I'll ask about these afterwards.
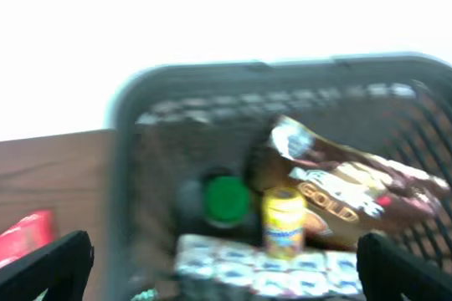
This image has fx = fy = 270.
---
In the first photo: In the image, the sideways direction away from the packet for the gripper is left.
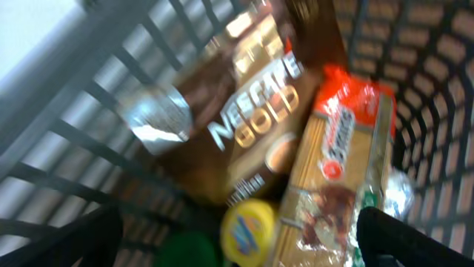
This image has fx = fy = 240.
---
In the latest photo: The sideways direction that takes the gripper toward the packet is right.
